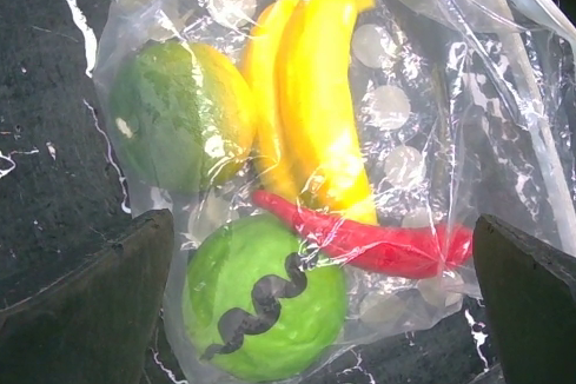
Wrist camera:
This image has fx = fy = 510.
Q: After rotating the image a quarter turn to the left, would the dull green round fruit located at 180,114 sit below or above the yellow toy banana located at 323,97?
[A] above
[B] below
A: [B]
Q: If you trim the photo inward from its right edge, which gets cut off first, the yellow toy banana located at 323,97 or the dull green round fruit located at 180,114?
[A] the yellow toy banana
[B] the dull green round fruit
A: [A]
